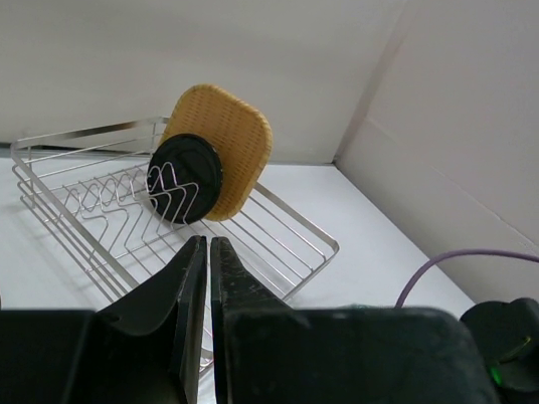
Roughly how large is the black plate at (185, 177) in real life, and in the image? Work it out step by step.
Actual span ≈ 14.8 cm
Edge pixels: (184, 134), (184, 224)
Span in pixels = 224 − 134 = 90 px
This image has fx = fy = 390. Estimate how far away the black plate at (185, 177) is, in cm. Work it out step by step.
Distance = focal length × actual span / span in pixels = 390 × 14.8 / 90 = 64.1 cm
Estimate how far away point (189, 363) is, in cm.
10.3
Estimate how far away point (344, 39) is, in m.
0.902
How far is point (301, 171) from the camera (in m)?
1.015
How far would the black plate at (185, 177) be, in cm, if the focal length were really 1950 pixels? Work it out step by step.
Distance = focal length × actual span / span in pixels = 1950 × 14.8 / 90 = 320.7 cm
